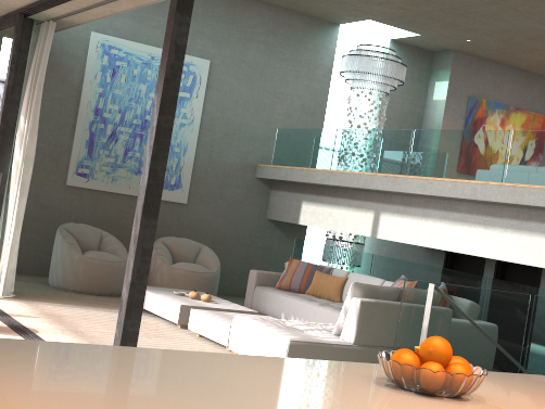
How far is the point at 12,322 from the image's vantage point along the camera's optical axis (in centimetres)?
857

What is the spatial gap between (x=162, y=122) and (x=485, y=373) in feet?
13.8

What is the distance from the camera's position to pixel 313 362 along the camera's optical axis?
2894mm

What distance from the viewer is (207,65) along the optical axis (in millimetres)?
13580

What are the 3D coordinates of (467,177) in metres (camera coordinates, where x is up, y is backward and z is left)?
(0.29, -10.22, -2.10)

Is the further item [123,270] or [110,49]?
[110,49]

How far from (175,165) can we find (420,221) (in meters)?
4.02

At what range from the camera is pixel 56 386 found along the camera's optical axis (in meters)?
2.03

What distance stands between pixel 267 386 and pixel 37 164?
421 inches

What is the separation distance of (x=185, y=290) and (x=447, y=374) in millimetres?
8914

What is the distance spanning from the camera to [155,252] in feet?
40.1

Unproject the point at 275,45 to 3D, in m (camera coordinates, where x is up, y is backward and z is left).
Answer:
(2.35, -14.10, -0.04)

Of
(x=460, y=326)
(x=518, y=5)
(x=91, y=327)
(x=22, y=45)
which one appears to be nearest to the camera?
(x=460, y=326)

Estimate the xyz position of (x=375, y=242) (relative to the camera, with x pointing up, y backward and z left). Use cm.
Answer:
(-58, -1461, -157)

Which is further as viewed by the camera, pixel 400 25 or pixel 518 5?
pixel 400 25

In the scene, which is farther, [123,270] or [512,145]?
[123,270]

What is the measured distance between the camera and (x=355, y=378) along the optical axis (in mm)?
2730

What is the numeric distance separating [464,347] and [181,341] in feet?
8.94

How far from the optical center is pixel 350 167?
40.3 ft

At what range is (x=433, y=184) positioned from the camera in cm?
1037

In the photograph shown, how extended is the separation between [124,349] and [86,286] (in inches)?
357

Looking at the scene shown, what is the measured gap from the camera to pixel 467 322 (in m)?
7.68

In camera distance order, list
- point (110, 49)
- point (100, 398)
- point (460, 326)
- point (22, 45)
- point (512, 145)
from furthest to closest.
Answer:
point (110, 49) > point (22, 45) > point (512, 145) > point (460, 326) > point (100, 398)
